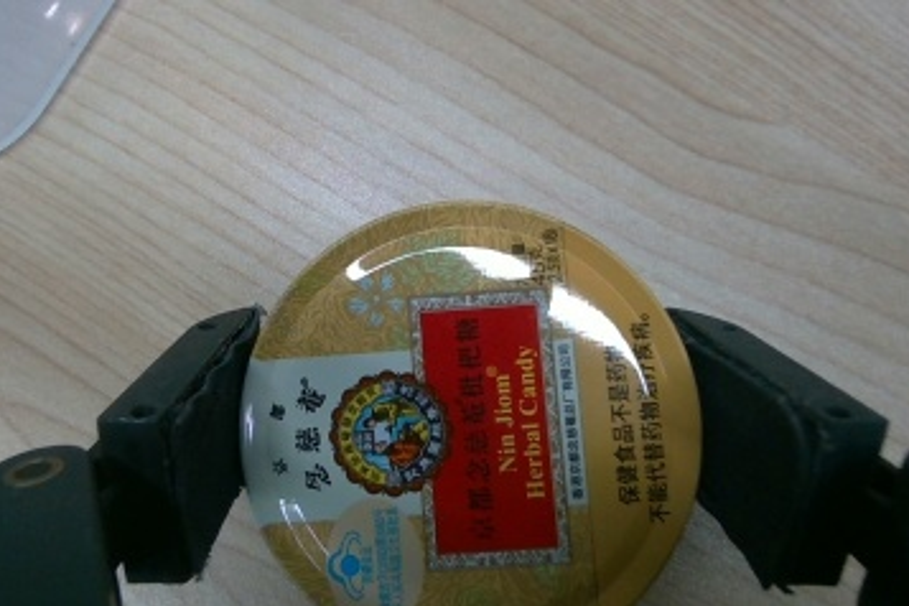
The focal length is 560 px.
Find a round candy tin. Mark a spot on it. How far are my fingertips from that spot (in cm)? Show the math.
Where the fingertips would meet: at (455, 337), depth ≈ 11.2 cm
Round candy tin: at (474, 416), depth ≈ 7.2 cm
Ahead = object depth − fingertip depth = 7.2 − 11.2 = -4.0 cm
Right of the fingertips ≈ -0.1 cm
Down from the fingertips ≈ 0.8 cm
Total distance = √(ahead² + right² + down²) = √((-4.0)² + (-0.1)² + 0.8²) = 4.1 cm
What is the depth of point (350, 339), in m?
0.07
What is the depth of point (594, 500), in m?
0.07
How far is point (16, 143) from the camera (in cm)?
11.6
